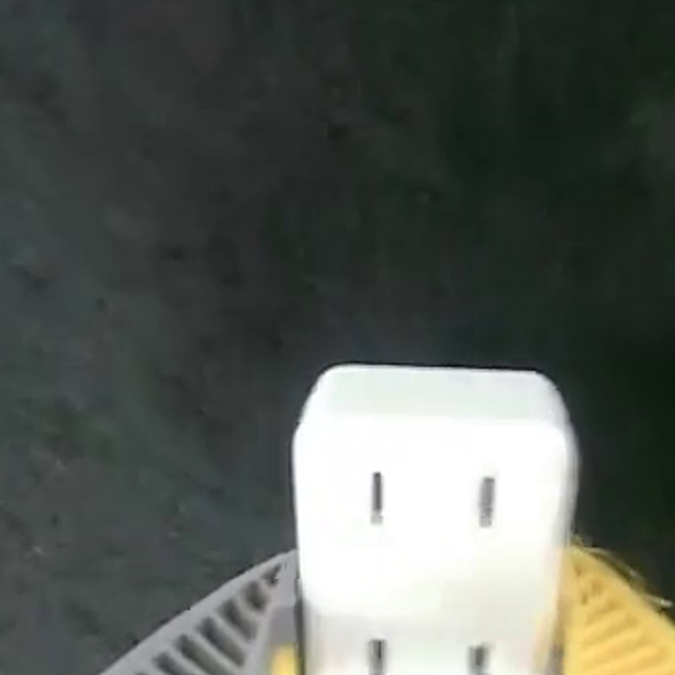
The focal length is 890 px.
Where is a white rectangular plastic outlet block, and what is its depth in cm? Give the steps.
Pixel: (438, 473)
Edge pixels: (301, 572), (558, 581)
Span in pixels = √((558 − 301)² + (581 − 572)²) = 257 px
True span ≈ 3.2 cm
Depth = focal length × true span ÷ span in pixels = 890 × 3.2 ÷ 257 = 11.1 cm
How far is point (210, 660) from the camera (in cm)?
10.2
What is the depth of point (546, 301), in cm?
13.1
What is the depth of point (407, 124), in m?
0.130
